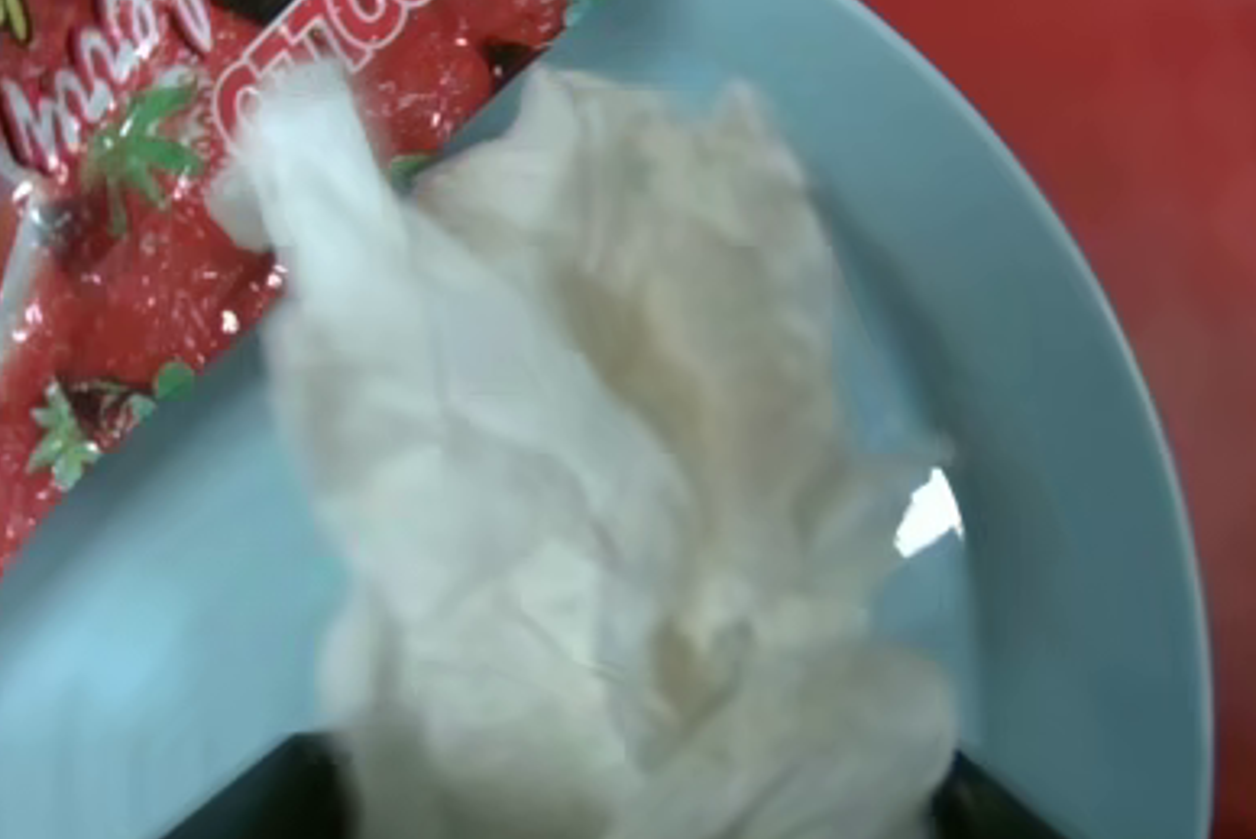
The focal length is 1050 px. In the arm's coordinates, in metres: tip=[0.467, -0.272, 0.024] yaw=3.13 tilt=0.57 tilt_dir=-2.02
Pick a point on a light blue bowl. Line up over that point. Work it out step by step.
Light blue bowl: at (111, 688)
Where the gripper would land: (615, 789)
Gap right in the picture ≈ -0.047 m
Gap up in the picture ≈ 0.006 m
Picture right, in the arm's axes = (cos(yaw), sin(yaw)) = (cos(3.13), sin(3.13)) = (-1.000, 0.012)
Picture up, in the arm's axes = (-sin(yaw), cos(yaw)) = (-0.012, -1.000)
Move = gap right × picture right + gap up × picture up = -0.047 × (-1.000, 0.012) + 0.006 × (-0.012, -1.000) = (0.047, -0.007) m
Goal = tip + move = (0.467, -0.272) + (0.047, -0.007) = (0.514, -0.279) m
Length of the move = √(0.047² + (-0.007)²) = 0.048 m
Lined up to begin with (within 0.02 m)? 0.048 ≥ 0.02, so no
